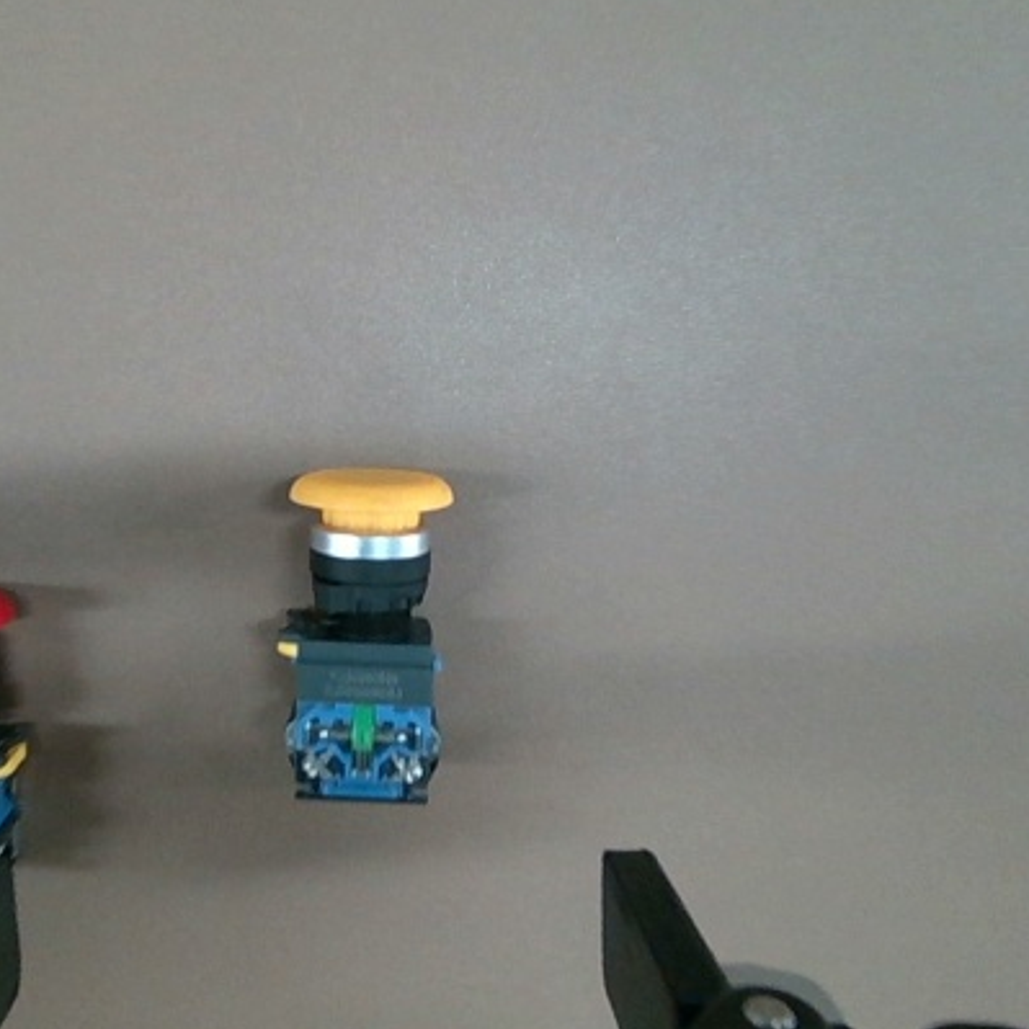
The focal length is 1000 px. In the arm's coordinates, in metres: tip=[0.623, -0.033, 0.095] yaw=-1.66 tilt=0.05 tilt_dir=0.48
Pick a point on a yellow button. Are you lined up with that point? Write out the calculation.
Yellow button: at (370, 643)
Going straight down, the gripper lands at: (334, 734)
Gap right in the image ~ 0.009 m
Gap up in the image ~ 0.022 m
Image right, in the arm's axes = (cos(yaw), sin(yaw)) = (cos(-1.66), sin(-1.66)) = (-0.089, -0.996)
Image up, in the arm's axes = (-sin(yaw), cos(yaw)) = (0.996, -0.089)
Move = gap right * image right + gap up * image up = 0.009 * (-0.089, -0.996) + 0.022 * (0.996, -0.089) = (0.021, -0.011) m
Goal = tip + move = (0.623, -0.033) + (0.021, -0.011) = (0.644, -0.044) m
Distance to move = sqrt(0.021**2 + (-0.011)**2) = 0.024 m
Lined up (within 0.02 m)? 0.024 >= 0.02, so no
